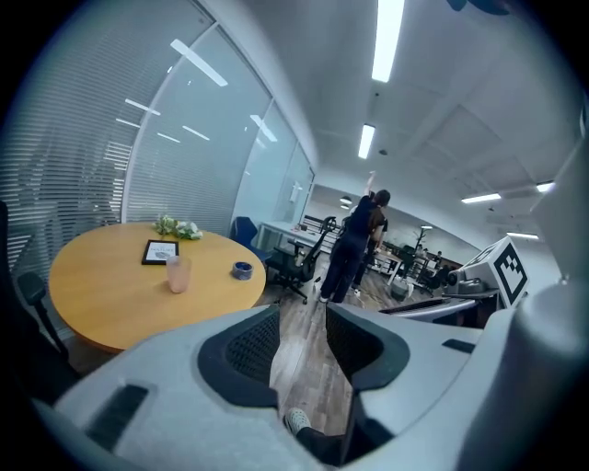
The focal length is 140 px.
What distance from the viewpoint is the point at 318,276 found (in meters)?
2.65

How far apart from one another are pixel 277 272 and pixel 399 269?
3333mm

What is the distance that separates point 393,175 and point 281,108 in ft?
12.24

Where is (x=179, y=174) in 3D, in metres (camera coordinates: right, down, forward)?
(-0.916, -0.481, 0.832)

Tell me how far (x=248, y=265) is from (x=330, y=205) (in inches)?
185.27

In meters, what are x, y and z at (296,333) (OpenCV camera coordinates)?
(-0.015, 0.943, 1.187)

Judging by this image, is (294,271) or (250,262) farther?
(294,271)

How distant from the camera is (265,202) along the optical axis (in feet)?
7.09

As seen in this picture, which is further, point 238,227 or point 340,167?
point 340,167

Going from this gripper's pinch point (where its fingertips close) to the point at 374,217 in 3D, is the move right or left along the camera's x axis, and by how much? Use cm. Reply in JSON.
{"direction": "right", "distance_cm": 89.1}

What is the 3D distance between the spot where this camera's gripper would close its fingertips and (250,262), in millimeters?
691

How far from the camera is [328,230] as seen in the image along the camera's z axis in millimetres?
1452

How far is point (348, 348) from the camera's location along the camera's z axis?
0.216ft

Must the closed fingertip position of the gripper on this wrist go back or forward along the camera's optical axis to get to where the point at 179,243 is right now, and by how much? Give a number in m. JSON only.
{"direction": "forward", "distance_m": 0.520}

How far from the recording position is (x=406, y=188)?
3.49 m

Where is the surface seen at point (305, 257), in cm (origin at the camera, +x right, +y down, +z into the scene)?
(8.3, 25.5, 168.2)

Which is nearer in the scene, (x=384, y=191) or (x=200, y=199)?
(x=200, y=199)

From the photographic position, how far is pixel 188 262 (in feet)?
1.19

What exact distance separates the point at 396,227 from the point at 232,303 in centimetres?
515.0

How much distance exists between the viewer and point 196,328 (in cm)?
5.4

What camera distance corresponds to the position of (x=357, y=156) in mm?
3778

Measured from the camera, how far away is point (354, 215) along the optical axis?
66.68 inches

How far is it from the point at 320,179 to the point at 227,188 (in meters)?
3.53

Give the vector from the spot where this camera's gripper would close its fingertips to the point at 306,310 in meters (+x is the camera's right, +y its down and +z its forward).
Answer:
(0.096, 0.849, 1.458)

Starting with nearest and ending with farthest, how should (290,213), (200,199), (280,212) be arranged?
(200,199), (280,212), (290,213)

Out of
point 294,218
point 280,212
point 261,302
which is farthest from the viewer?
point 294,218

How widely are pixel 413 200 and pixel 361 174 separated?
1833 millimetres
